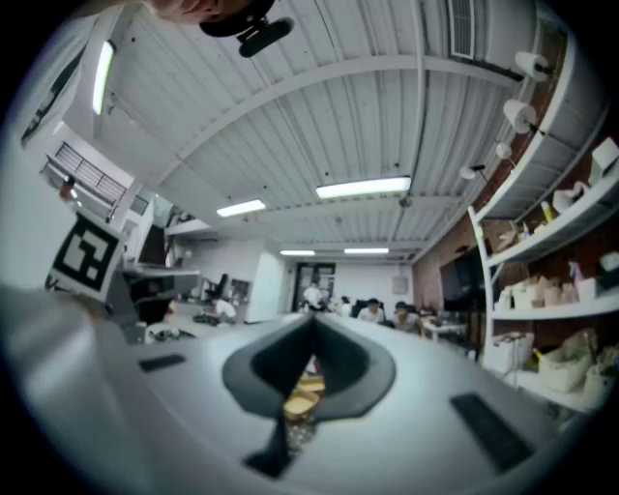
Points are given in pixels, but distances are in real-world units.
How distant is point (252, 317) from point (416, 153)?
17.408 feet

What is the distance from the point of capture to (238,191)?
2.676 m

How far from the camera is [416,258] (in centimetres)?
413.8

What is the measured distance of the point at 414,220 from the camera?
116.12 inches

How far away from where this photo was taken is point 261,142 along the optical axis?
5.437 feet

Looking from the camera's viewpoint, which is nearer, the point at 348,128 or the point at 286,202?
the point at 348,128

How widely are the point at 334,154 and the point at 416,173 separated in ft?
4.194

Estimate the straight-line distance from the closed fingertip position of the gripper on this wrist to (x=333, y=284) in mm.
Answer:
5460

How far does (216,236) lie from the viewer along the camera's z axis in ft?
17.402

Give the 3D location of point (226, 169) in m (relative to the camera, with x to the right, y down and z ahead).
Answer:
(-1.503, -1.258, 2.115)

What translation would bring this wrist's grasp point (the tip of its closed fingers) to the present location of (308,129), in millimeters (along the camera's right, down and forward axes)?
(-69, -1408, 1359)

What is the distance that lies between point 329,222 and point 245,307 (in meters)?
3.471

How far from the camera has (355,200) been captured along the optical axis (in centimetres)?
257.9

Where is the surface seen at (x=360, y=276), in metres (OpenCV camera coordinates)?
(1.667, 1.241, 5.063)

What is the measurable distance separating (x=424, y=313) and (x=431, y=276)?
1.171 m

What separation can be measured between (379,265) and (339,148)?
14.557ft

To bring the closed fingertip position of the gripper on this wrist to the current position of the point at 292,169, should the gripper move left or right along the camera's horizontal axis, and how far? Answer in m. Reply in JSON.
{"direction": "left", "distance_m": 0.331}

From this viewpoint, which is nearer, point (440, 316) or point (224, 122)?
point (224, 122)

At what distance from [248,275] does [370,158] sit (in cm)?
448.5

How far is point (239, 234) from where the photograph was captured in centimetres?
487.5

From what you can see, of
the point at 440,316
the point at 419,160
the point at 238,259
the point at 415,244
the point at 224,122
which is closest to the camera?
the point at 224,122

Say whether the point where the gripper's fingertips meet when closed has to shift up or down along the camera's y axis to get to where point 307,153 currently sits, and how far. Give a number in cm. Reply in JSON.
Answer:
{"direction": "up", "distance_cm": 127.4}

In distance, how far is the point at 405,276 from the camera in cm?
457.7

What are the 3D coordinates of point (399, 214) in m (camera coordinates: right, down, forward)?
(1.755, -0.591, 2.702)

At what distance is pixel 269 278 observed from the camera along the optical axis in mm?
4847

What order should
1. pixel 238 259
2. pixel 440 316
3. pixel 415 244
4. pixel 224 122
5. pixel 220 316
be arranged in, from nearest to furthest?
pixel 224 122 < pixel 440 316 < pixel 220 316 < pixel 415 244 < pixel 238 259

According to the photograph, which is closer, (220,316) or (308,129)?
(308,129)
